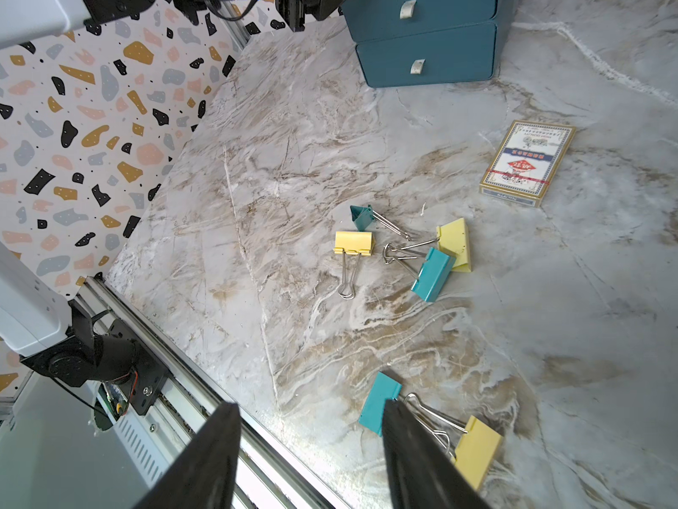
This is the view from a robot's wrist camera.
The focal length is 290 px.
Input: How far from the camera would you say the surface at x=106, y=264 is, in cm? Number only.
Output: 65.4
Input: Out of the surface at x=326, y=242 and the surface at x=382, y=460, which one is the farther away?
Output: surface at x=326, y=242
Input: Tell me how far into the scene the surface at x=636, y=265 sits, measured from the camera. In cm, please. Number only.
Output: 27.4
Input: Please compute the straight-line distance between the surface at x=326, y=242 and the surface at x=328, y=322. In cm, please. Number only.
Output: 10.7
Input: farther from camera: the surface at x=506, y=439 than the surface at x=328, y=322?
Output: no
